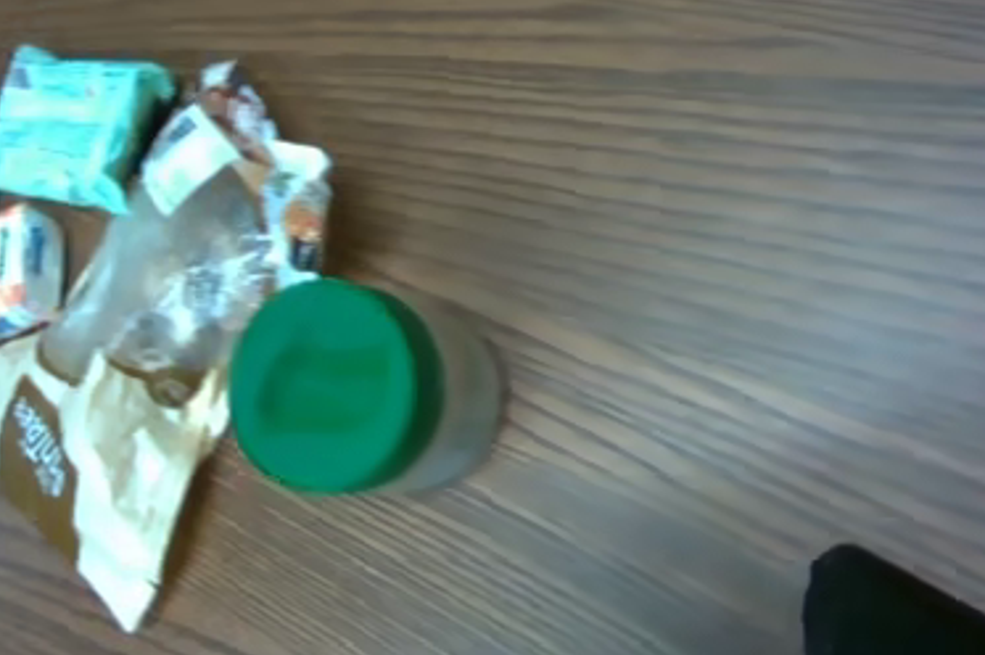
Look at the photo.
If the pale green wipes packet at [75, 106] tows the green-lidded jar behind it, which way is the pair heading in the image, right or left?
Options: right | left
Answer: left
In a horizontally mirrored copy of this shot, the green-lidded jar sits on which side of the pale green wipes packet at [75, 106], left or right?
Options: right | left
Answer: left
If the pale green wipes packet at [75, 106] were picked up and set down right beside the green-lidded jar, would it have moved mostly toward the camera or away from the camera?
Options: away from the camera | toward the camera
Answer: toward the camera
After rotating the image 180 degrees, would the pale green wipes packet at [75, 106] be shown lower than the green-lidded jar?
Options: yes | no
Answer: yes
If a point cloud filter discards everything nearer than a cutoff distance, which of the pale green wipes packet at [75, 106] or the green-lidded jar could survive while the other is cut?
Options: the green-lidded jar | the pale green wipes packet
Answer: the pale green wipes packet
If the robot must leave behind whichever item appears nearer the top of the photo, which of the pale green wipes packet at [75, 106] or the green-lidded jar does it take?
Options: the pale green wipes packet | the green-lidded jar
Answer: the green-lidded jar
